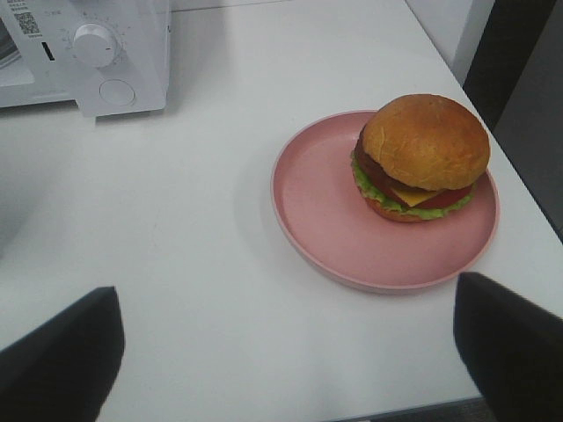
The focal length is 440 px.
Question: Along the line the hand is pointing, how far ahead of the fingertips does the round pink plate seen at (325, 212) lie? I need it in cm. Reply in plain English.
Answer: Only counting the approach direction, the round pink plate seen at (325, 212) is forward of the fingertip plane by 28.4 centimeters.

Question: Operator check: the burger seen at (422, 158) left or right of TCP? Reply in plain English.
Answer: Aligning the TCP with the burger seen at (422, 158) requires a shift to the right.

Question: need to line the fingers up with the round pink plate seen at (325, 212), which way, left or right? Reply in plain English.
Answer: To grasp the round pink plate seen at (325, 212), the jaws have to slide right.

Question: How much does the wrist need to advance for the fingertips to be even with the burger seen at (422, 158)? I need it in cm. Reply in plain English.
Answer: The remaining forward travel before the fingers are even with the burger seen at (422, 158) is 23.7 centimeters.

